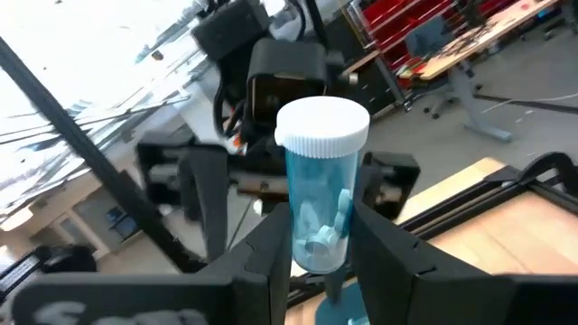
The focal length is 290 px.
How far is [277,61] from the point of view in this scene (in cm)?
16.5

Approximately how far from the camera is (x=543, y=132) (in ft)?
6.57

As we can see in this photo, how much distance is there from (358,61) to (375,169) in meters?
4.20

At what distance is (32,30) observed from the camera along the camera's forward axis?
109.75 inches

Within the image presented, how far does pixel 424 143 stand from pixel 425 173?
64.1cm

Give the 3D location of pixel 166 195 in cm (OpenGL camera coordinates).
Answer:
(-8.6, -2.2, -20.3)

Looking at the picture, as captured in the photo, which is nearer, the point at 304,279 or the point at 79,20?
the point at 304,279

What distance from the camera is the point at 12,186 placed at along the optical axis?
3.88m

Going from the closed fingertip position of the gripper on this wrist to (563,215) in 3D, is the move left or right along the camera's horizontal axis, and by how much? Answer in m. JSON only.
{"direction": "right", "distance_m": 0.447}

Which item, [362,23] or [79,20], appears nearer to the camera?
[79,20]

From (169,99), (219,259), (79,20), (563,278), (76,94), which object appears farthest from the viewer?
(169,99)

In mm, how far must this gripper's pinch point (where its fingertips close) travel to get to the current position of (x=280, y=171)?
88

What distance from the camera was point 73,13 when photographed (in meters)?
2.94

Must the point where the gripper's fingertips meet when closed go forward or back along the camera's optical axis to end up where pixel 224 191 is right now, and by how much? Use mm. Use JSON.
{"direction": "forward", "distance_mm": 54}

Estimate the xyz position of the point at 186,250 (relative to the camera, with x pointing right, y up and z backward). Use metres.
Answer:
(-0.241, -0.201, -0.676)

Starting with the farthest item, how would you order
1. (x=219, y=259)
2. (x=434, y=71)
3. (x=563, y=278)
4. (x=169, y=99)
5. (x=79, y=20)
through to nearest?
(x=169, y=99) > (x=79, y=20) > (x=434, y=71) > (x=219, y=259) > (x=563, y=278)

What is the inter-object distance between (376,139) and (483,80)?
4.579ft

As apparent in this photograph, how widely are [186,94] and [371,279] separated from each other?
5052mm

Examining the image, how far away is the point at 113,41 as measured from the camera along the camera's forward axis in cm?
349.0

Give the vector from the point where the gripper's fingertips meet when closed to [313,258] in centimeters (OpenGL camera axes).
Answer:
(-0.2, -1.5, 0.7)

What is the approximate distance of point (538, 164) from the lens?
0.56 metres

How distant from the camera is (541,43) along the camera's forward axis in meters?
3.32

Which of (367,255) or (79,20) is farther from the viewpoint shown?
(79,20)

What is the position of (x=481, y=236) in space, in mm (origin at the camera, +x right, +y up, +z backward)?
(361, -136, -545)

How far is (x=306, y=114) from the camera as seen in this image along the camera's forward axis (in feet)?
0.26

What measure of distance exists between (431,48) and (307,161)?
11.194 ft

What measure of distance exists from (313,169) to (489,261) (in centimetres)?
55.6
